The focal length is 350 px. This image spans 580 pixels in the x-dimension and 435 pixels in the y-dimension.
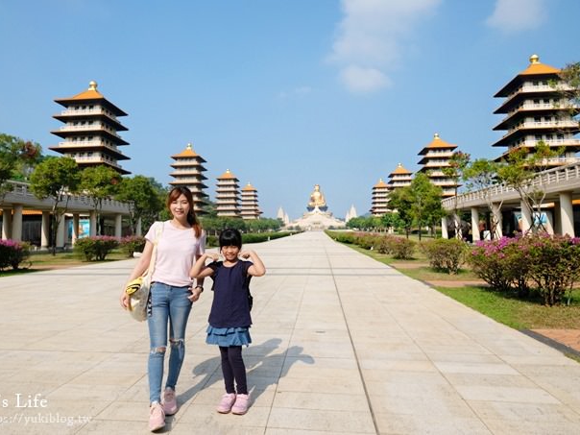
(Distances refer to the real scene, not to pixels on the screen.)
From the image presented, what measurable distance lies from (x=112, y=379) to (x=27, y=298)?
616cm

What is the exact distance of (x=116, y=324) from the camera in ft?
18.2

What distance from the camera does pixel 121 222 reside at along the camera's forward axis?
42.6 m

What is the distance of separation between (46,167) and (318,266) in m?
19.1

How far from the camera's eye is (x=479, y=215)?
42066 millimetres

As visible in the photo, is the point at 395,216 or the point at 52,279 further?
the point at 395,216

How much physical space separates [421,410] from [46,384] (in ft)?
10.8

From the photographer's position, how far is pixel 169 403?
266cm

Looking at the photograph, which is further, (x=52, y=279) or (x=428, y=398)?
(x=52, y=279)

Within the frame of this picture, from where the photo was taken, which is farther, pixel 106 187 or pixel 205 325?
pixel 106 187

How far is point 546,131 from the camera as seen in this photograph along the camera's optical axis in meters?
41.7

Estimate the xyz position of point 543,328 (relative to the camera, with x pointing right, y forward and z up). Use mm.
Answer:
(3726, 5295, -1640)

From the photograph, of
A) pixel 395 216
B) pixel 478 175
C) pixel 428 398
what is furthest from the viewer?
pixel 395 216

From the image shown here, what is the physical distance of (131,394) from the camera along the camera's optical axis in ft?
9.82

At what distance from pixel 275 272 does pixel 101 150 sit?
40.3m

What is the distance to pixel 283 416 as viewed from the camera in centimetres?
265

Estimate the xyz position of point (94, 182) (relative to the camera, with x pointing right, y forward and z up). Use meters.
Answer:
(-15.71, 27.51, 2.76)

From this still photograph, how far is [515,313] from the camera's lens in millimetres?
6260

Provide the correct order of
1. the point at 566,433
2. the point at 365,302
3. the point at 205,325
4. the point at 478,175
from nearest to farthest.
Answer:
the point at 566,433 < the point at 205,325 < the point at 365,302 < the point at 478,175

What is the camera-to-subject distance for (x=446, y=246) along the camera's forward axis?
38.6 feet

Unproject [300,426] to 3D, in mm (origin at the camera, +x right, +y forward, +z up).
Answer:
(69, 2498, -1493)

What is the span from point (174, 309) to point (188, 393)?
3.01ft

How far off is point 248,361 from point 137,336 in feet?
6.36
